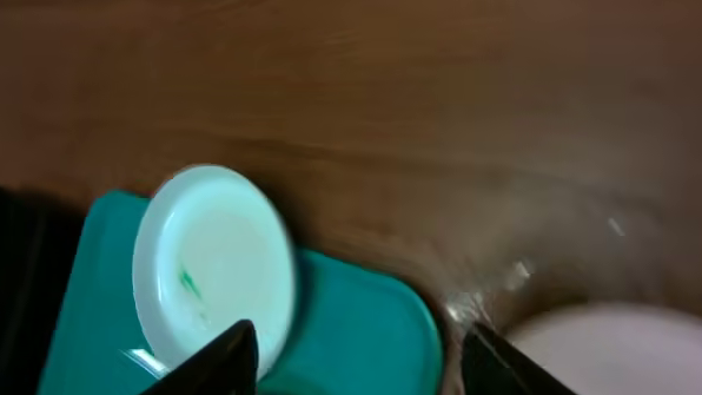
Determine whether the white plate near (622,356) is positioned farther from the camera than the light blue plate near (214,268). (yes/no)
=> no
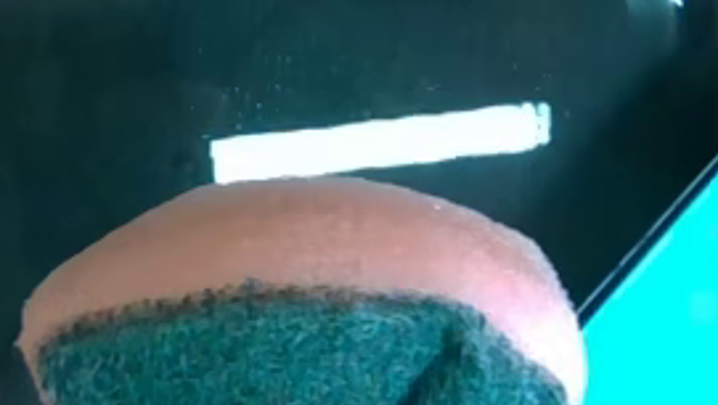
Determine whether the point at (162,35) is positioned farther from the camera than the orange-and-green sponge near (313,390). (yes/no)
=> yes
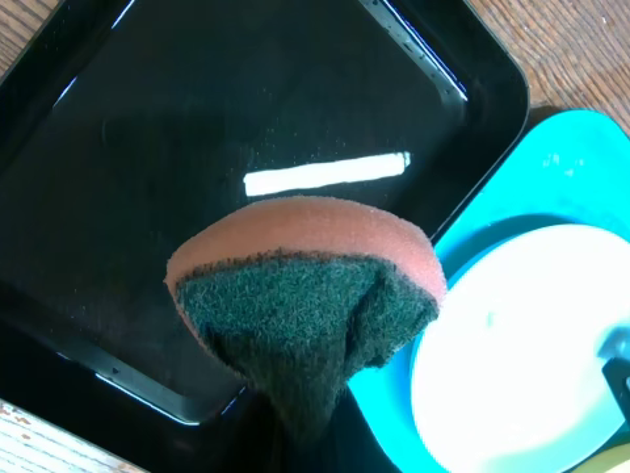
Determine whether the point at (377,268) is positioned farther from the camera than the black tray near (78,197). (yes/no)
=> no
